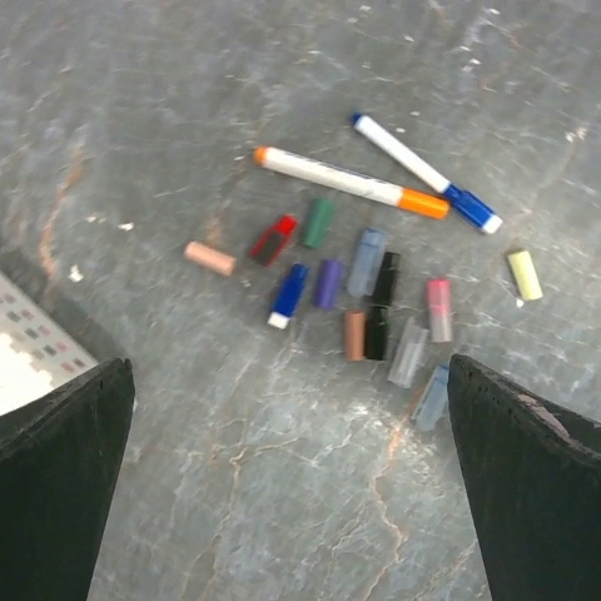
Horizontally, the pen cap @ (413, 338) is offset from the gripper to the right.
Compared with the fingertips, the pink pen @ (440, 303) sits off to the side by 3.7 inches right.
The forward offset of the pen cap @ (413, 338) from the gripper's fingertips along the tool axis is 4.7 inches.
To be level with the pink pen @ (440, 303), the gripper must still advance 5.2 inches.
